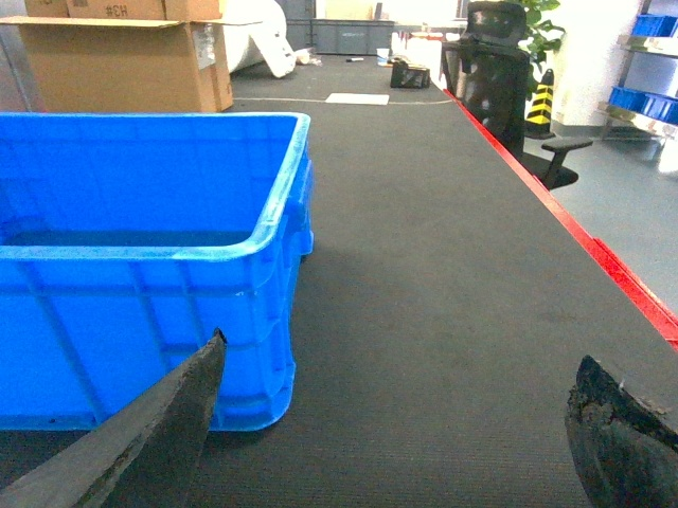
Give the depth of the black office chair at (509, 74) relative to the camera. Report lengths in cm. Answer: Its depth is about 161.2 cm.
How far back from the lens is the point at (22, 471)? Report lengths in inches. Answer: Approximately 11.9 in.
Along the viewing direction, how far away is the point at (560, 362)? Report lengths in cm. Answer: It's about 40.6 cm away.
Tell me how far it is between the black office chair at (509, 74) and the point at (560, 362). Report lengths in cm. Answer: Around 151.6 cm.
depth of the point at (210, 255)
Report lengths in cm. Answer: The camera is 24.1 cm from the point at (210, 255).
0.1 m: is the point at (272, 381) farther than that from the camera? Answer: Yes.
